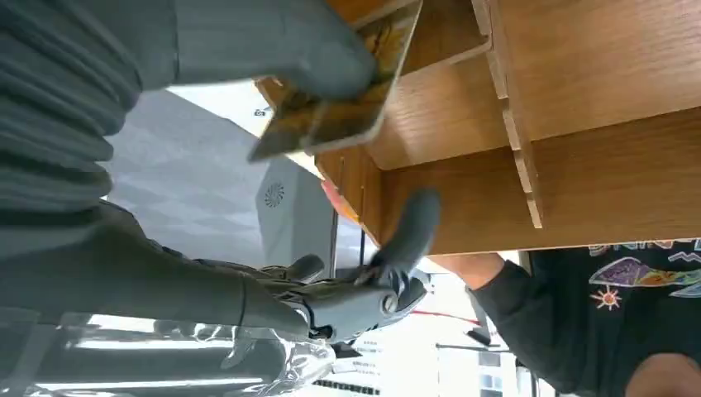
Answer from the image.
Prompt: depth from camera for the surface at (460, 91)
[A] 33 cm
[B] 11 cm
[C] 58 cm
[D] 19 cm
Response: D

Prompt: Depth comparison between the surface at (453, 92) and the surface at (599, 306): which is farther?
[A] the surface at (599, 306)
[B] the surface at (453, 92)
Response: A

Prompt: distance camera the surface at (560, 204)
[A] 44 cm
[B] 68 cm
[C] 28 cm
[D] 18 cm
Response: D

Prompt: Would the surface at (599, 169) be more than 10 cm from the camera in this shot?
[A] Yes
[B] No
Response: A

Prompt: Tell me how far it is between the surface at (599, 169) and the surface at (636, 136). [centimeters]
Response: 2 cm.

